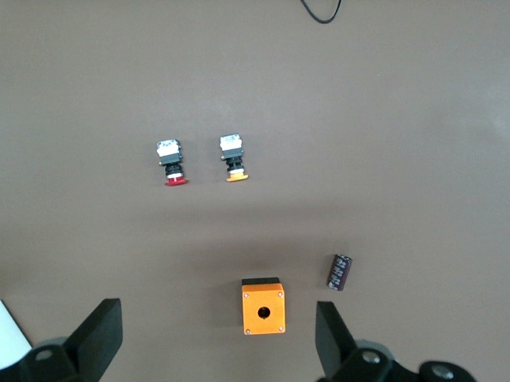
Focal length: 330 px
**Question:** How far forward until the jaws are level with the orange box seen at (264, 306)?
**Answer:** Approx. 15.3 in.

**Question:** State whether the orange box appears left or right of the gripper.
**Answer:** Looks like right.

